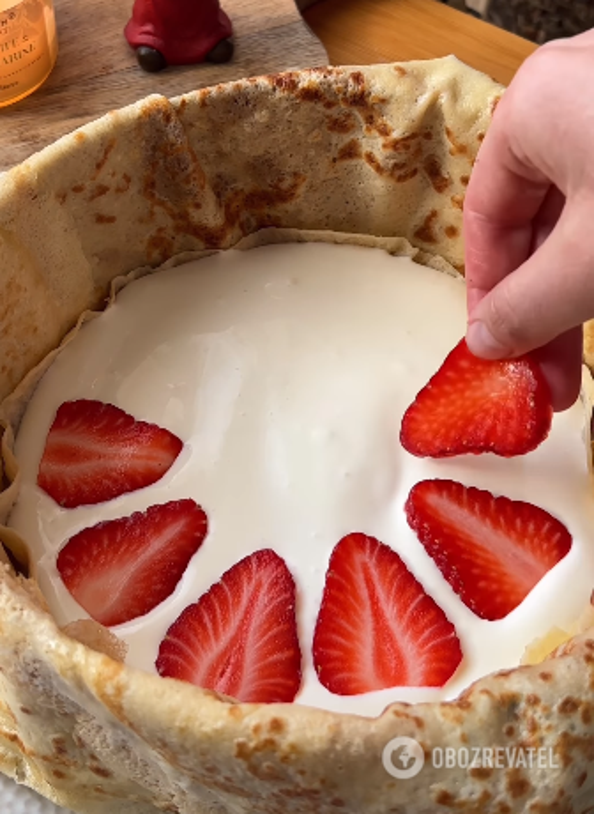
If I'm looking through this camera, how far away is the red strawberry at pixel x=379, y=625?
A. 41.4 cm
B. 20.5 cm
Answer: A. 41.4 cm
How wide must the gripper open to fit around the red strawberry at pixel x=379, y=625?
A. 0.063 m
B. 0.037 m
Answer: B. 0.037 m
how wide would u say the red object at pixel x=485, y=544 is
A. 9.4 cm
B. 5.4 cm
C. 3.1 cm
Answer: C. 3.1 cm
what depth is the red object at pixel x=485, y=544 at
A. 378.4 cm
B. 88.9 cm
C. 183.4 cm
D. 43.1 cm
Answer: D. 43.1 cm
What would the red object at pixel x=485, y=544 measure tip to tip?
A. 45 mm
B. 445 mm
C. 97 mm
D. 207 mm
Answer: A. 45 mm
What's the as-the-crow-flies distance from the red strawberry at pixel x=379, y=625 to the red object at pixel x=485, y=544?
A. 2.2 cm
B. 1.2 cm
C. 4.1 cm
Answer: C. 4.1 cm
